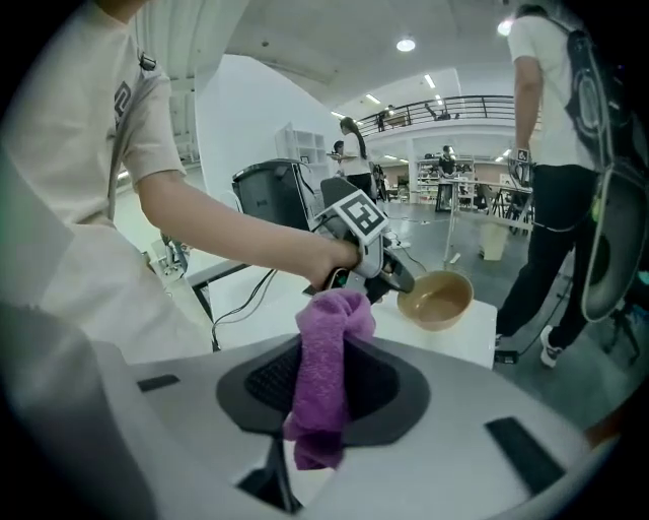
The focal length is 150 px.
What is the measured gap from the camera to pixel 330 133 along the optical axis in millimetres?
2627

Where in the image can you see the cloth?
(327, 355)

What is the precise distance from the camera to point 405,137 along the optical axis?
11.893ft

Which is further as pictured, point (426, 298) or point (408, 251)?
point (408, 251)

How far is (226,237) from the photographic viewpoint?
16.9 cm

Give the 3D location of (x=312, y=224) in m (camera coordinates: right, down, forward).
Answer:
(-0.118, -0.302, 1.450)

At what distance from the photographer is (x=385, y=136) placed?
388.6 centimetres

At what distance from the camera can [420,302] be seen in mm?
241

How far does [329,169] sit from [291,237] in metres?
3.036

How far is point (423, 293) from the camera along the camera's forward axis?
9.69 inches

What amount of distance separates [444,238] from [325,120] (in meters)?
3.056

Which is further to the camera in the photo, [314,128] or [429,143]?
[429,143]

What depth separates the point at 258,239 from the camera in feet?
0.583

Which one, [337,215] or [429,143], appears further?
[429,143]

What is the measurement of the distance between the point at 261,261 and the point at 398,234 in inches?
81.24

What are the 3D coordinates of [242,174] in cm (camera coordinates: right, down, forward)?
(-68.5, -68.4, 109.6)

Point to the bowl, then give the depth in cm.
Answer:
[437,299], 22.6 cm

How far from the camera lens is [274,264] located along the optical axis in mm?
188

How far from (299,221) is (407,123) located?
5215 millimetres
